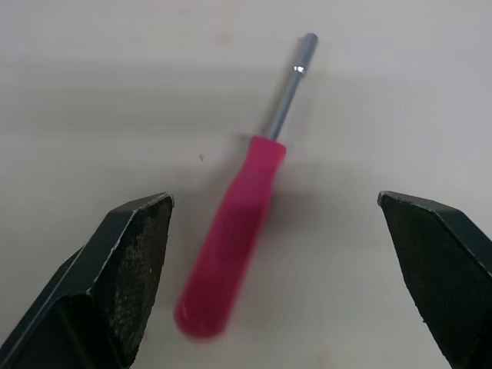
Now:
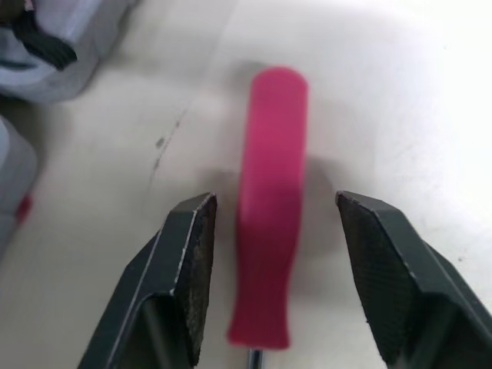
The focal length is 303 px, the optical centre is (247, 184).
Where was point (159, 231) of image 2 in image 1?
on the gripper
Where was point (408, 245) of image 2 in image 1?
on the gripper
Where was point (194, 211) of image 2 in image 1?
on the gripper
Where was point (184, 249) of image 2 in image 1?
on the gripper
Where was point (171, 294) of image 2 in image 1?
on the gripper
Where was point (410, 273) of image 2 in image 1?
on the gripper
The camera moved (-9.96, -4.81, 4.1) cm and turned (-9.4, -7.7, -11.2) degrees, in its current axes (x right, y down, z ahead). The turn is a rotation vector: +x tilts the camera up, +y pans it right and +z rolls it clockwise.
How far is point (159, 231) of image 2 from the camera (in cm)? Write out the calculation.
Same point in image 1: it moves with the camera, so can't triangulate
Depth ≈ 7.0 cm
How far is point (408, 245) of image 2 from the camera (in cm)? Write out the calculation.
Same point in image 1: it moves with the camera, so can't triangulate
Depth ≈ 6.4 cm
